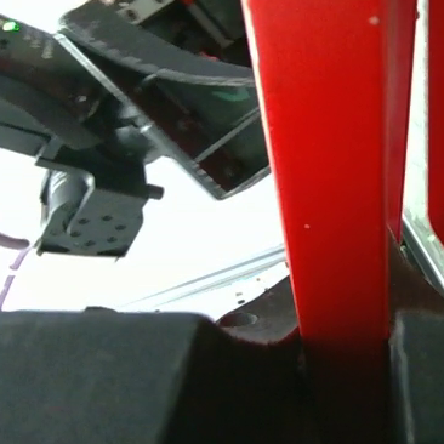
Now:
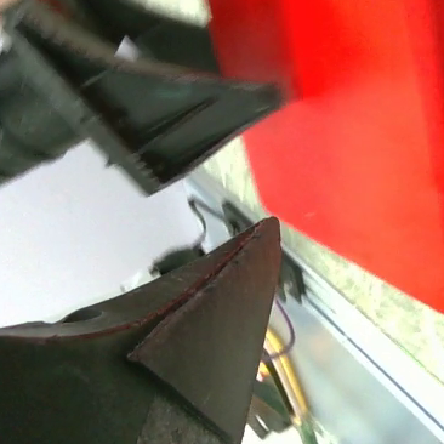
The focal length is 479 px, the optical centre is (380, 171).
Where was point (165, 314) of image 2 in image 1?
on the gripper
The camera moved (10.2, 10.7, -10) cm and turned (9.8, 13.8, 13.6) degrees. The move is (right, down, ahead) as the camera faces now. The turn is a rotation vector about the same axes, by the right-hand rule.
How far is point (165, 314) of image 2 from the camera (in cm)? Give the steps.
Match in image 1: it moves with the camera, so can't triangulate
Depth by eye ≈ 7.7 cm
